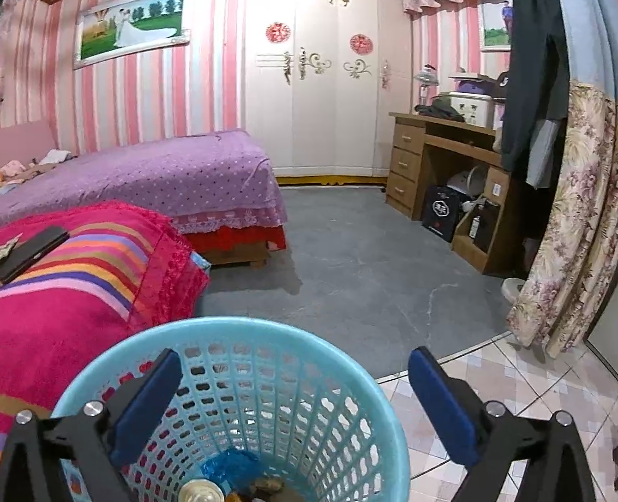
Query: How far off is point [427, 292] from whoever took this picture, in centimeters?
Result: Around 115.1 centimeters.
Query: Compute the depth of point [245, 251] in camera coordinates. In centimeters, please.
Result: Maybe 118.5 centimeters.
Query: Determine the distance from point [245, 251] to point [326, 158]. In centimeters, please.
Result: roughly 160.5 centimeters
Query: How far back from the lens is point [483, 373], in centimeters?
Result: The camera is 75.1 centimeters from point [483, 373].
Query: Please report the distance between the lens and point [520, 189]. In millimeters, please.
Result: 1095 millimeters or so.
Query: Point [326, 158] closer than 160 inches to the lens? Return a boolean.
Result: True
